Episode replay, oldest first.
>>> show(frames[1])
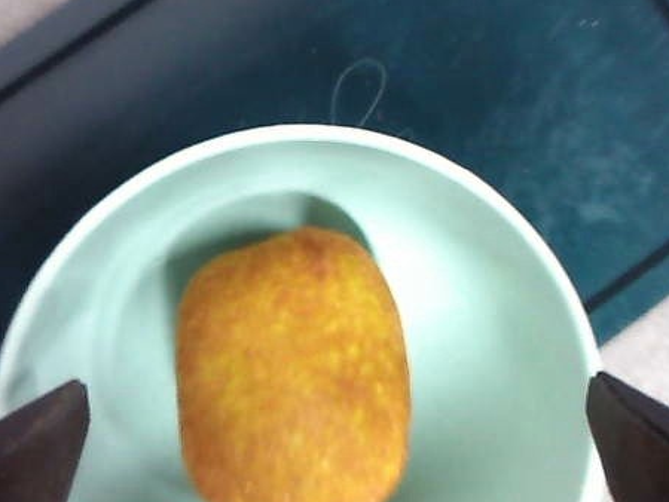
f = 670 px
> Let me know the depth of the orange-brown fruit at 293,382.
14.4cm
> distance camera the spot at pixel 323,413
14.5cm
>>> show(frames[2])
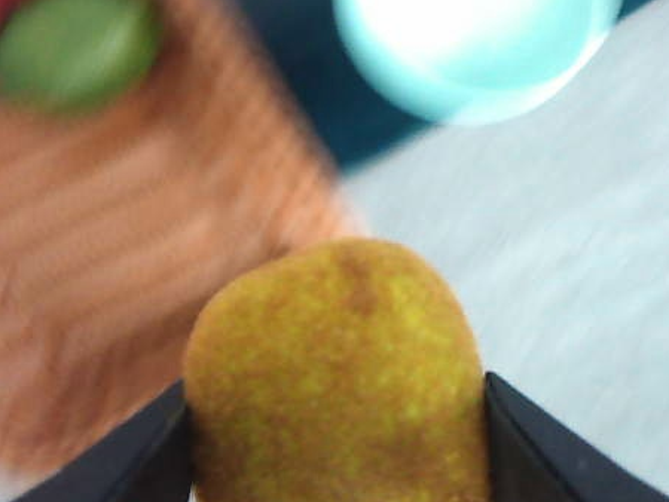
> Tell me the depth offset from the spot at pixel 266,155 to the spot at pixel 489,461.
-19.9cm
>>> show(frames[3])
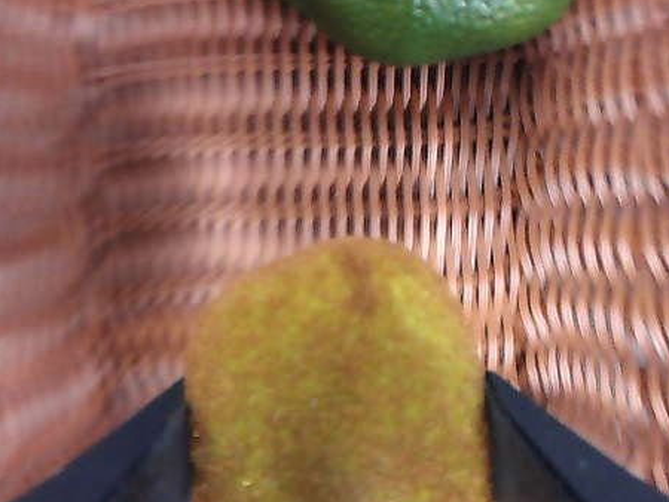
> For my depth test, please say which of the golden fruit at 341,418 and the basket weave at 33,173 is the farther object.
The basket weave
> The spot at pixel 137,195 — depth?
20.1cm
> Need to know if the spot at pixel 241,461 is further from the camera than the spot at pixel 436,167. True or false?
False
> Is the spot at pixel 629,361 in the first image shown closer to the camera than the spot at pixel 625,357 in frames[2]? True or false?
True
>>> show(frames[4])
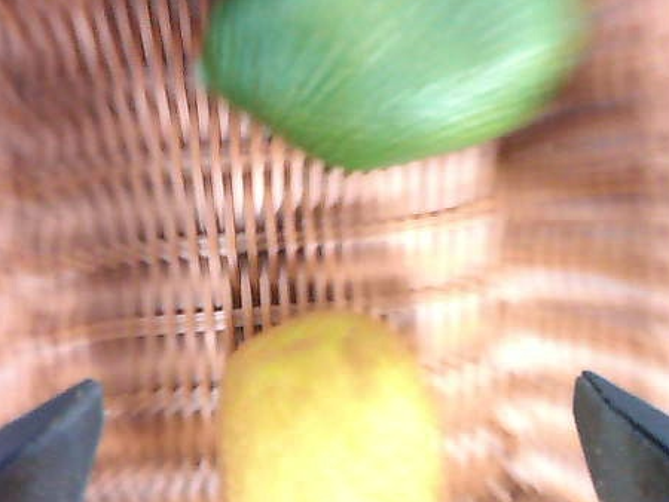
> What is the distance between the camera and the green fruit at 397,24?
15.2cm
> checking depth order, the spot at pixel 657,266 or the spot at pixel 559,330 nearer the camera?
The spot at pixel 657,266
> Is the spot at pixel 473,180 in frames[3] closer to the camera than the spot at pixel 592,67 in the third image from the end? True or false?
True
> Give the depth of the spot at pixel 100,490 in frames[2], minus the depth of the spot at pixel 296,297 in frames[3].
-3.3cm
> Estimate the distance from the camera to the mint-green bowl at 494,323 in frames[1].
16.9cm
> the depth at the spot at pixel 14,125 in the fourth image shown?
19.3cm
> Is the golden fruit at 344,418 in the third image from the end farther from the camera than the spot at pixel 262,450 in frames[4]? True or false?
False
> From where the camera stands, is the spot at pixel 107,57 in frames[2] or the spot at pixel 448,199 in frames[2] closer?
The spot at pixel 107,57 in frames[2]
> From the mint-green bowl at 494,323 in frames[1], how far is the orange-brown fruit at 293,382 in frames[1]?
5.6cm
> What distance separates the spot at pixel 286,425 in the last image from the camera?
16.3cm
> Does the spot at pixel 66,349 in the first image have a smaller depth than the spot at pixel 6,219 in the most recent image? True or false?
True
